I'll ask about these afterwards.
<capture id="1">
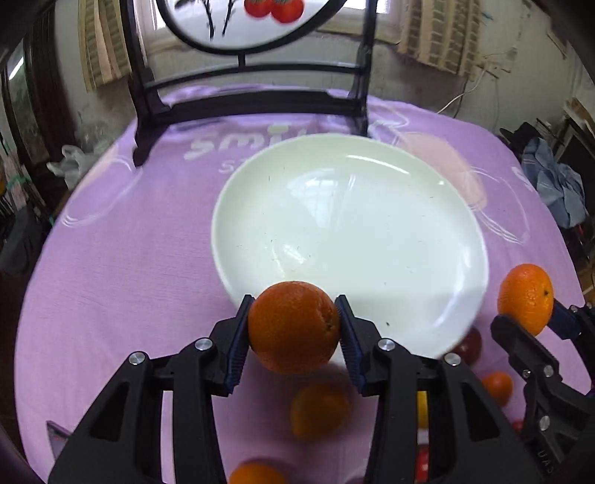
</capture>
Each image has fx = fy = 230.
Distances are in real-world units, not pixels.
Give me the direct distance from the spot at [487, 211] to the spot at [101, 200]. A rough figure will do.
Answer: 53 centimetres
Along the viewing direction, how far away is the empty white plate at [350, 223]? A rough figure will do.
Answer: 21 centimetres
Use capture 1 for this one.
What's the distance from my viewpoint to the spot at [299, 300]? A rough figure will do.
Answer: 9 centimetres
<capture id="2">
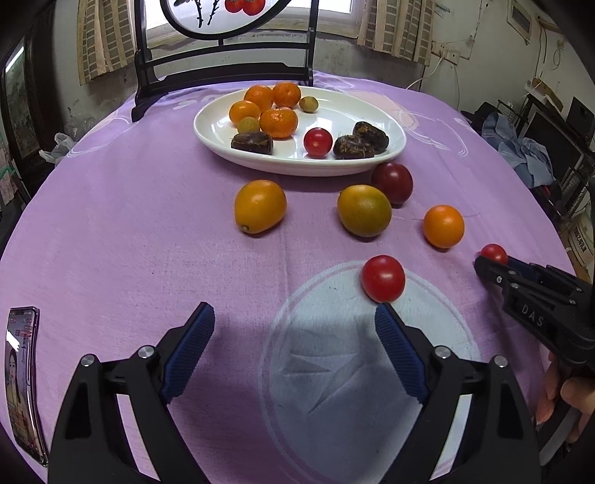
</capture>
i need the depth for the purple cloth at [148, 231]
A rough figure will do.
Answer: 16 centimetres
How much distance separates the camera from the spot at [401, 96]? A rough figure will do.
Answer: 41 centimetres
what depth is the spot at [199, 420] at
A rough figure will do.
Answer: 9 centimetres
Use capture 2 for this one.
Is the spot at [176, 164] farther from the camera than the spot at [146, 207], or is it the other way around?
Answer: The spot at [176, 164]
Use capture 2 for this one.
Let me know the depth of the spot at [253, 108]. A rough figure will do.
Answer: 24 centimetres
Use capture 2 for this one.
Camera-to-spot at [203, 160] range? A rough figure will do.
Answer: 22 centimetres
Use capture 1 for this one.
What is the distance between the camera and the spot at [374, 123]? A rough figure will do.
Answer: 33 centimetres
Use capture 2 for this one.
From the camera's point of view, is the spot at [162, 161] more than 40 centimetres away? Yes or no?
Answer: No
